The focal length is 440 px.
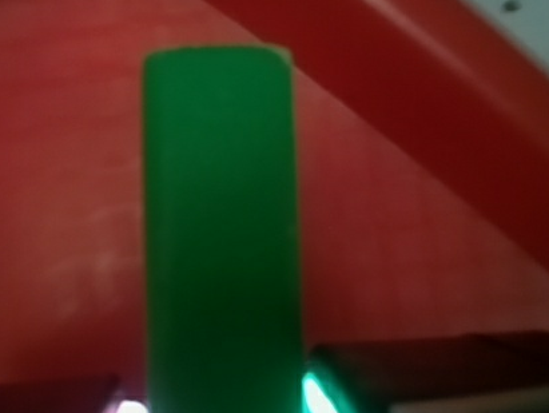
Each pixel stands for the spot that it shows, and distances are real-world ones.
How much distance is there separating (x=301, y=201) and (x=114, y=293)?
0.121 ft

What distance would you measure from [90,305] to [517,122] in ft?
0.243

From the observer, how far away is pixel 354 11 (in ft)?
0.222

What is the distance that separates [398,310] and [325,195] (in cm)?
2.5

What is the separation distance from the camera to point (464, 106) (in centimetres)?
7.0

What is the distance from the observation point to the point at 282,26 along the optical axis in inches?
3.01

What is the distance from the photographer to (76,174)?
0.246ft

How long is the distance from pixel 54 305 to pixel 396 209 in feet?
0.208

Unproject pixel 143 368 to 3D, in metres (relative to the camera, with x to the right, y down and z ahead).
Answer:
(-0.023, 0.028, 0.074)

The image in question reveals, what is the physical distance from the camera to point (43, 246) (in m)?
0.073

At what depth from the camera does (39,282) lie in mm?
73

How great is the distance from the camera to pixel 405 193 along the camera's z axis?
82 millimetres

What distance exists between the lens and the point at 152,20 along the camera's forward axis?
0.079 m

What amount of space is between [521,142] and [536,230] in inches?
0.77

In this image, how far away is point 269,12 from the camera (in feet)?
0.249

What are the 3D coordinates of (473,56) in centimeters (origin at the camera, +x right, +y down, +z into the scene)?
(2.8, -2.1, 6.7)

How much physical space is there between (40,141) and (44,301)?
0.093 feet

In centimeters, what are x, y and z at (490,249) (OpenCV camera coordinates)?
(4.0, 0.8, 8.4)

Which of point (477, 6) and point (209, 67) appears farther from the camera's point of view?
point (477, 6)
